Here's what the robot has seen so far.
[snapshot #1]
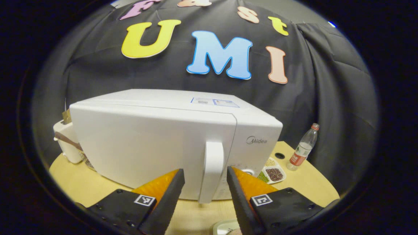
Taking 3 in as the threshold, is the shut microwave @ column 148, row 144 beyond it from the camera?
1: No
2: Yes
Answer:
2: Yes
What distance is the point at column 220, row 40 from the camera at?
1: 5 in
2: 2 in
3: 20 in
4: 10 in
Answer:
3: 20 in
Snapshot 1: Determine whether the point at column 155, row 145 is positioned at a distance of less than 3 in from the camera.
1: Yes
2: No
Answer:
2: No
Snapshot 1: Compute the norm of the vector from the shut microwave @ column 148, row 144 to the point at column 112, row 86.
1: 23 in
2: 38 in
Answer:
1: 23 in
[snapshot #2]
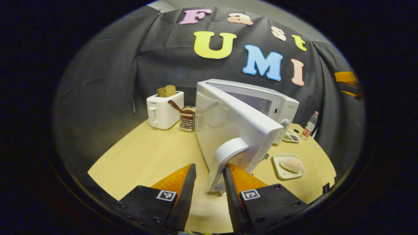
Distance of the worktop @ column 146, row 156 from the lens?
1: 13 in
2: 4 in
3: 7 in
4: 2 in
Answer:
1: 13 in
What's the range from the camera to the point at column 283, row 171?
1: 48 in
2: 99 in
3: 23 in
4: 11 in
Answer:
4: 11 in
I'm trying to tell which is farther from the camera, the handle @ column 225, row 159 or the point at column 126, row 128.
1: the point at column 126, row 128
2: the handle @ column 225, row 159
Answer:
1: the point at column 126, row 128
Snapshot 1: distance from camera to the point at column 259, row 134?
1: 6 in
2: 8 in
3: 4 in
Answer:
1: 6 in
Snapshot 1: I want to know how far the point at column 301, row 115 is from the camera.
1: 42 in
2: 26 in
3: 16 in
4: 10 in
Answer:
2: 26 in
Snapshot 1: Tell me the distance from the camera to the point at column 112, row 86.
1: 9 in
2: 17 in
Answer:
2: 17 in
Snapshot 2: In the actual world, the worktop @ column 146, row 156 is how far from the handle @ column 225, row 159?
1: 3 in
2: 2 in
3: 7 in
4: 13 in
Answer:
4: 13 in
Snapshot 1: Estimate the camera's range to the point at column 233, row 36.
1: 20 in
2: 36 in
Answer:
1: 20 in
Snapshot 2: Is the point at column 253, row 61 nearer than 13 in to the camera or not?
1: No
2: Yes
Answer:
1: No
